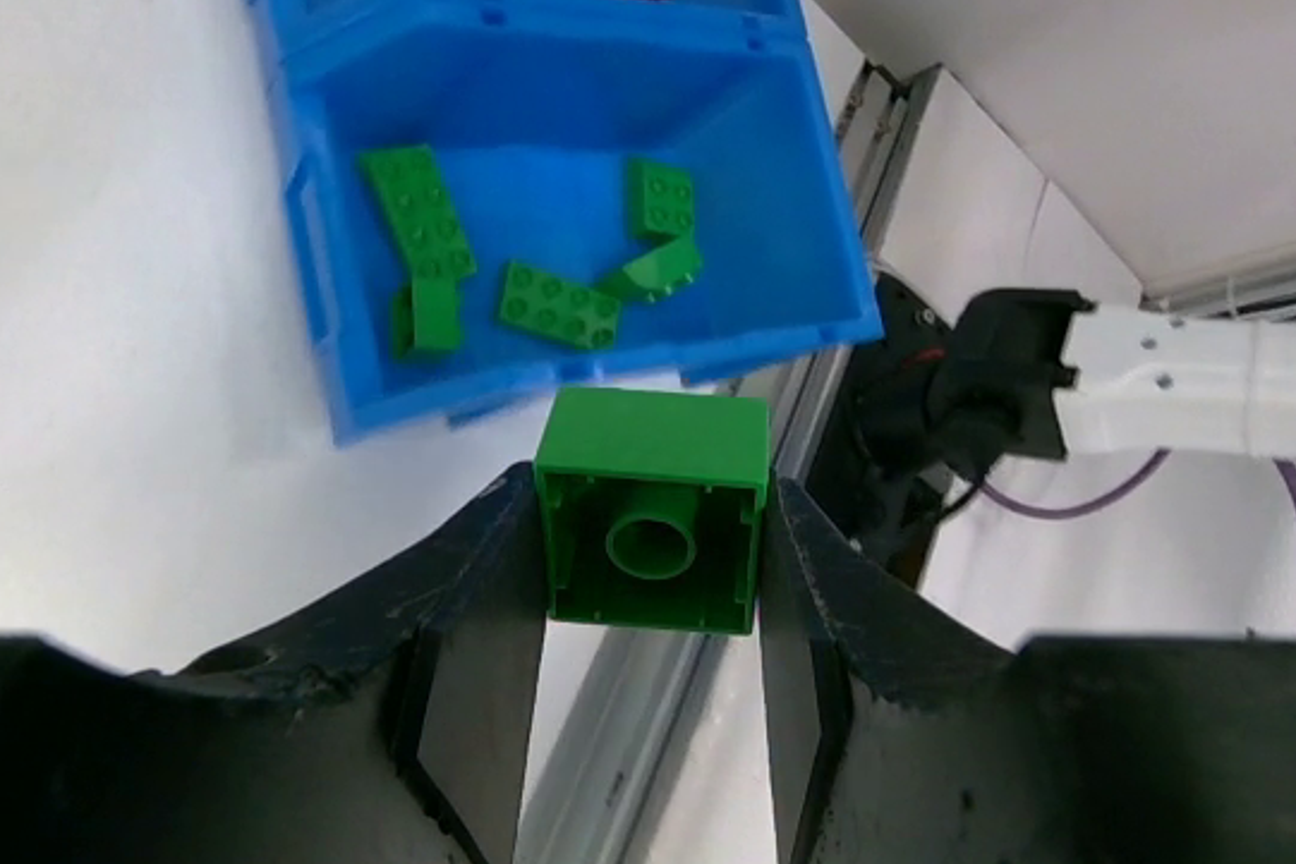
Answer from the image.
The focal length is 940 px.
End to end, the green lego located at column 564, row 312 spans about 6 centimetres.
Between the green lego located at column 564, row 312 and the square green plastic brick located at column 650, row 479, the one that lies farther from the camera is the green lego.
